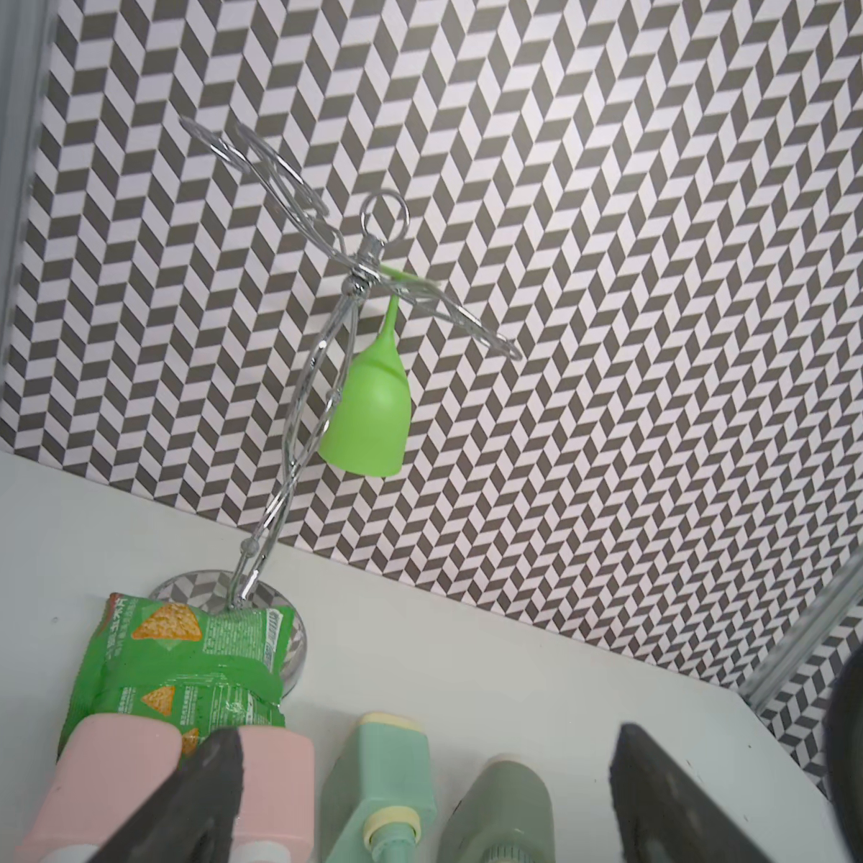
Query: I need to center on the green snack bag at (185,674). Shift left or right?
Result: left
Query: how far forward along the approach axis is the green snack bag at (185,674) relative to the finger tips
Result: 16.8 cm
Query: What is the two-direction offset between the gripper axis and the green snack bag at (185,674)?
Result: left 14.6 cm; down 17.7 cm
